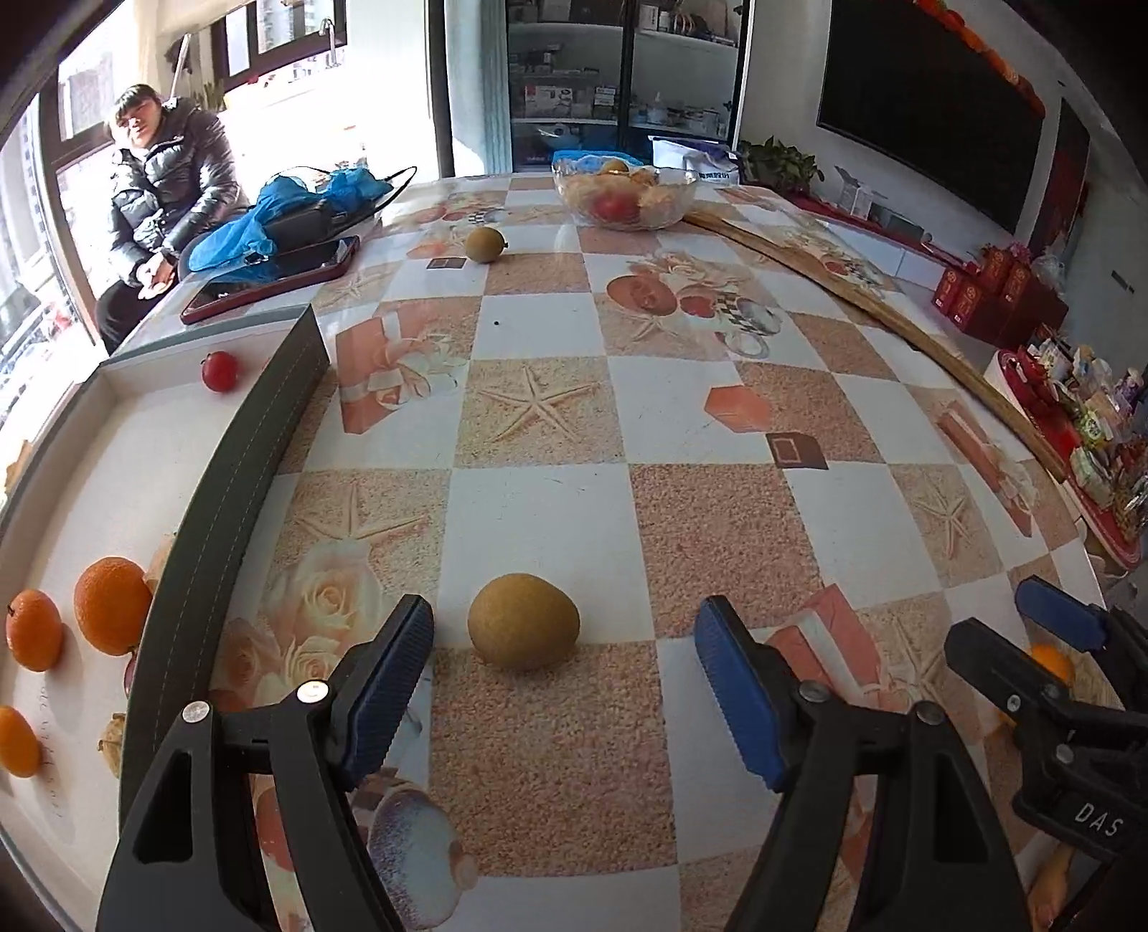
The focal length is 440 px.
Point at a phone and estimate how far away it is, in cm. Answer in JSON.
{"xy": [316, 263], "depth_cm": 28.6}
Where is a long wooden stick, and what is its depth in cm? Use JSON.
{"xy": [795, 260], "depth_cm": 28.6}
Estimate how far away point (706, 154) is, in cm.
120.3
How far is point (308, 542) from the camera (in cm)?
13.4
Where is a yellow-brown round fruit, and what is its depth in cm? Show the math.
Position in the image: (524, 622)
Edges: (468, 621), (579, 621)
Size in pixels = 579 - 468 = 111 px
Actual size ≈ 2.8 cm
Depth = focal length × actual size / size in pixels = 440 × 2.8 / 111 = 11.1 cm
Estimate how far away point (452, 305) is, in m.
0.229
